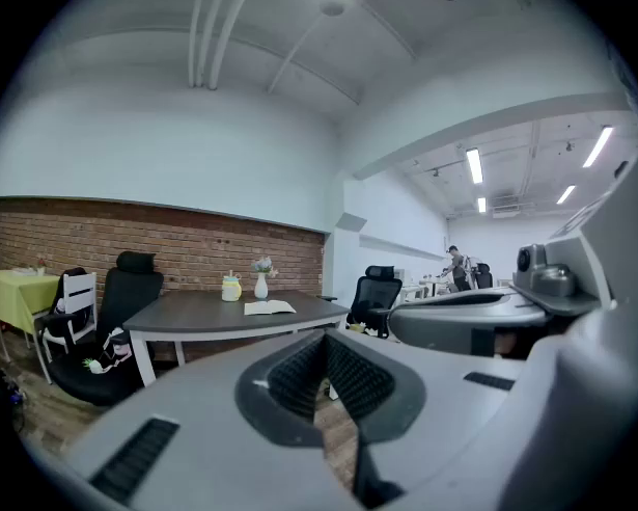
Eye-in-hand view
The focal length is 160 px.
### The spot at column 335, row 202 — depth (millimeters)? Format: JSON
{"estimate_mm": 1800}

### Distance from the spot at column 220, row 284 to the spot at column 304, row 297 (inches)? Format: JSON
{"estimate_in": 30.1}

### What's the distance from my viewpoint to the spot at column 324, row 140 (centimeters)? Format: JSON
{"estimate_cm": 188.1}

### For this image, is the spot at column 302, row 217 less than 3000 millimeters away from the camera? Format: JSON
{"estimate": true}

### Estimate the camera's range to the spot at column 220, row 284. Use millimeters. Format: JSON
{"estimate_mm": 1269}

